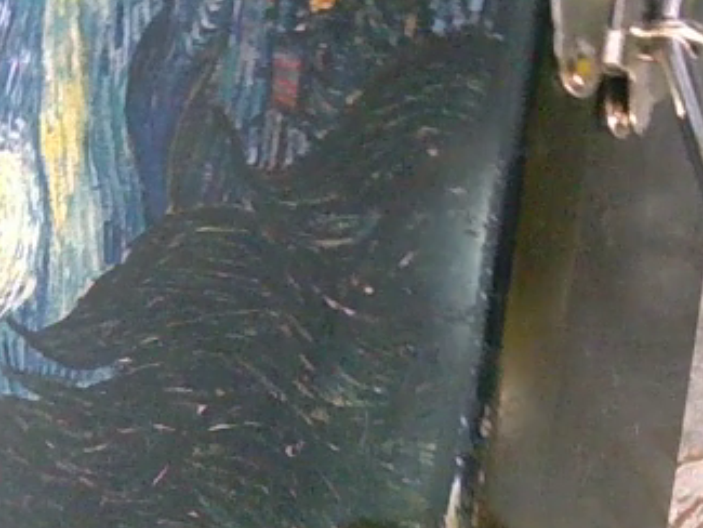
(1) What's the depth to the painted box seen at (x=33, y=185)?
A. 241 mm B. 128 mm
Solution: B
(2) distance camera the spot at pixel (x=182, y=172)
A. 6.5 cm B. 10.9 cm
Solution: B
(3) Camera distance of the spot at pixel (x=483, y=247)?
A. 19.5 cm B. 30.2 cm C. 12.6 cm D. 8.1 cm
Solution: D
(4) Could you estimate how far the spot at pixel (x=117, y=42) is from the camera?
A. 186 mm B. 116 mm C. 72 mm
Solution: B
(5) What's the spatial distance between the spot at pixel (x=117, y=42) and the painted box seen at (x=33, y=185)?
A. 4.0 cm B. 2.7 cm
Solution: B
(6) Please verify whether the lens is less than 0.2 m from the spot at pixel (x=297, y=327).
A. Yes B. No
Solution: A
